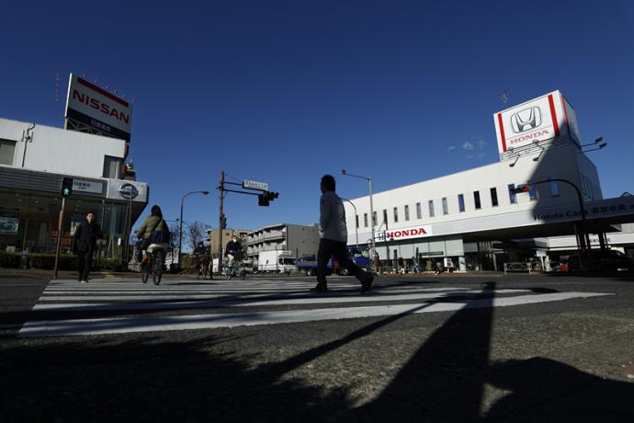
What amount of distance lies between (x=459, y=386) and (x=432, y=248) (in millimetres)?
40528

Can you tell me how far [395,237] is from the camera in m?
43.7

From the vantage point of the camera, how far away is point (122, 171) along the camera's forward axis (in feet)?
98.3

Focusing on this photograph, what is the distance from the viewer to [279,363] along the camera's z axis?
181 centimetres

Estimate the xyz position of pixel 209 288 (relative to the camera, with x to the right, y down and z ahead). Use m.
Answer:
(-2.27, 1.62, 7.63)

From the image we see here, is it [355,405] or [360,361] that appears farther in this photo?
[360,361]

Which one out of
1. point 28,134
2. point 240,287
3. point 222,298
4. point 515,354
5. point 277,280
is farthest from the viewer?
point 28,134

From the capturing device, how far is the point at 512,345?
91.3 inches

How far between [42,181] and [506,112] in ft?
146

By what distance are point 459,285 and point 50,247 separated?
105 feet

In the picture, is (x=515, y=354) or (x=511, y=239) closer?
(x=515, y=354)

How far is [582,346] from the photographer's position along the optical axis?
2.29 m

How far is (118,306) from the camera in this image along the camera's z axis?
12.6ft

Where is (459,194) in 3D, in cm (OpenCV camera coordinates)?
(1493, -178, 3784)

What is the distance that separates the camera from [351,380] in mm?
1592

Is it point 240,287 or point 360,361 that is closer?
point 360,361

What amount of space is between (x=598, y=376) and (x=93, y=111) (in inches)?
1528

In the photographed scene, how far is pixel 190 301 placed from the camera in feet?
15.2

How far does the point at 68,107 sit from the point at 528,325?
121 ft

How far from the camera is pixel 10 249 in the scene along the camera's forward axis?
931 inches

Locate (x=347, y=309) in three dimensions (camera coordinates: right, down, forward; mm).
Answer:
(337, 1070, 3961)

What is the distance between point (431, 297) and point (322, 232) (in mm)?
1982

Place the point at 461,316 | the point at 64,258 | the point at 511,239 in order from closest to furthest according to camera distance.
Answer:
the point at 461,316, the point at 64,258, the point at 511,239
